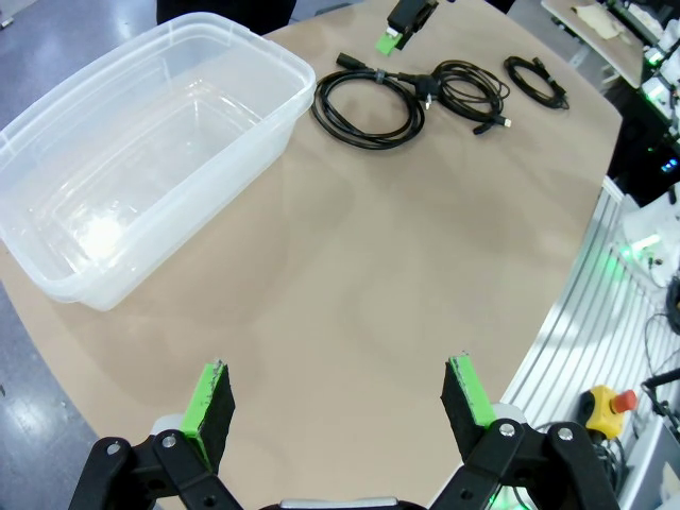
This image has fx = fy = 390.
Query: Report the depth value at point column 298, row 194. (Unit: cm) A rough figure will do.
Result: 44
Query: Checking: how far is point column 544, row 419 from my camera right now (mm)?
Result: 548
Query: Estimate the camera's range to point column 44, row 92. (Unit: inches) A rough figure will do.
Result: 56
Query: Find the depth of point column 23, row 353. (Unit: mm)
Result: 1001
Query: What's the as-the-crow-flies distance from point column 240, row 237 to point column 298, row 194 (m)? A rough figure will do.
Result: 0.09
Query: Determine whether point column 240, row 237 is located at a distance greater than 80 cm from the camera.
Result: no
